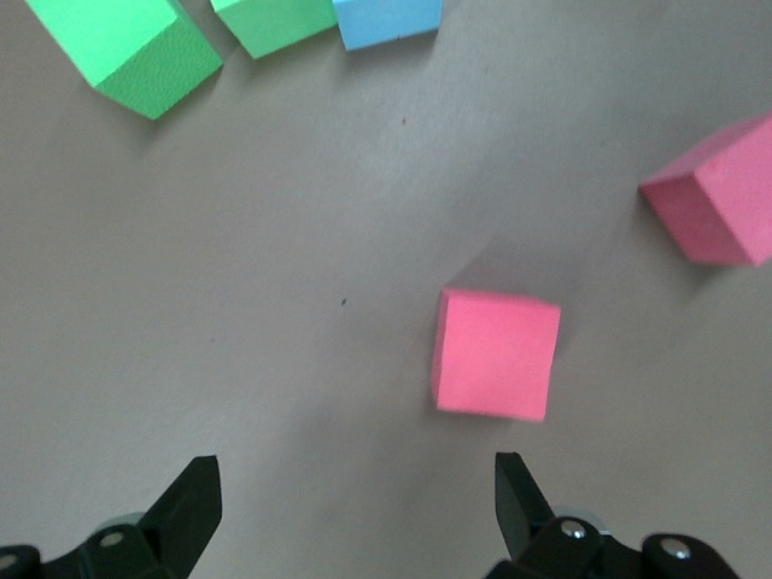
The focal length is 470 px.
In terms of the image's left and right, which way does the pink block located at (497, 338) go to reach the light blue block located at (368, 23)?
left
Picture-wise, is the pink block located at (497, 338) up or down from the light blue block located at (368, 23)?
down
